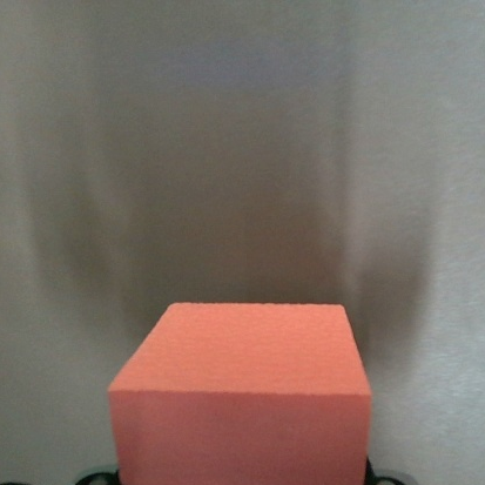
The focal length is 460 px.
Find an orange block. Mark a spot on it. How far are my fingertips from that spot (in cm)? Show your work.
Where the fingertips would meet: at (254, 458), depth ≈ 16.4 cm
Orange block: at (241, 399), depth ≈ 9.7 cm
Ahead = object depth − fingertip depth = 9.7 − 16.4 = -6.7 cm
Right of the fingertips ≈ 0.1 cm
Down from the fingertips ≈ -3.8 cm
Total distance = √(ahead² + right² + down²) = √((-6.7)² + 0.1² + (-3.8)²) = 7.7 cm
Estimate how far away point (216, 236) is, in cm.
16.6
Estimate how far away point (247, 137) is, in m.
0.155
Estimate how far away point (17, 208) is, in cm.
17.7
